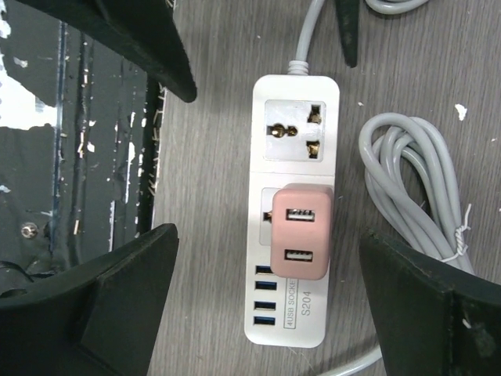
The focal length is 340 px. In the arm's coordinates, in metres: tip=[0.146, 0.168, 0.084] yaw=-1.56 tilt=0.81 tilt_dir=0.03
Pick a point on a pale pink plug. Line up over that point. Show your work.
Pale pink plug: pixel (302, 201)
Where the gripper would land: (265, 232)
Gap right in the image ≈ 0.017 m
Gap up in the image ≈ 0.014 m
Image right, in the arm's axes = (cos(yaw), sin(yaw)) = (cos(-1.56), sin(-1.56)) = (0.011, -1.000)
Image up, in the arm's axes = (-sin(yaw), cos(yaw)) = (1.000, 0.011)
Move = gap right × image right + gap up × image up = 0.017 × (0.011, -1.000) + 0.014 × (1.000, 0.011) = (0.014, -0.017) m
New position = tip + move = (0.146, 0.168) + (0.014, -0.017) = (0.160, 0.151) m
Distance to move = √(0.014² + (-0.017)²) = 0.022 m
Lined up to begin with (within 0.02 m)? 0.022 ≥ 0.02, so no
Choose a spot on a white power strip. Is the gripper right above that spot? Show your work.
White power strip: pixel (296, 99)
Where the gripper would land: (265, 232)
Gap right in the image ≈ 0.016 m
Gap up in the image ≈ 0.067 m
Image right, in the arm's axes = (cos(yaw), sin(yaw)) = (cos(-1.56), sin(-1.56)) = (0.011, -1.000)
Image up, in the arm's axes = (-sin(yaw), cos(yaw)) = (1.000, 0.011)
Move = gap right × image right + gap up × image up = 0.016 × (0.011, -1.000) + 0.067 × (1.000, 0.011) = (0.067, -0.015) m
New position = tip + move = (0.146, 0.168) + (0.067, -0.015) = (0.213, 0.153) m
Distance to move = √(0.067² + (-0.015)²) = 0.069 m
Lined up (within 0.02 m)? 0.069 ≥ 0.02, so no
